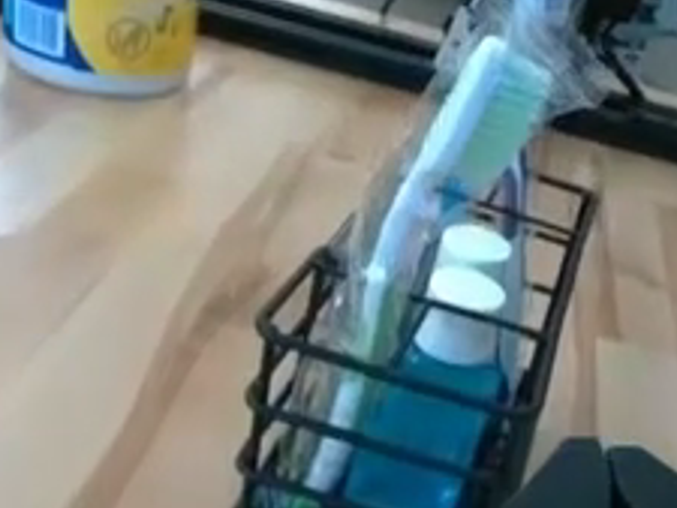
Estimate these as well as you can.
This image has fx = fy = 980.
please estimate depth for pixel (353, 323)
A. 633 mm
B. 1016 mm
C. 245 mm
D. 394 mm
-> C.
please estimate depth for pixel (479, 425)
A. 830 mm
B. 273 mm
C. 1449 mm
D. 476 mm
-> B.
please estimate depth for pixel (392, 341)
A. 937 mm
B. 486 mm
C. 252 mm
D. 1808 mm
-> C.
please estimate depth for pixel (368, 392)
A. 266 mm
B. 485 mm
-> A.
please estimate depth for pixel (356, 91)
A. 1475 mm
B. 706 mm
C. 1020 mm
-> B.
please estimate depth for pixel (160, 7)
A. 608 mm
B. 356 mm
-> A.
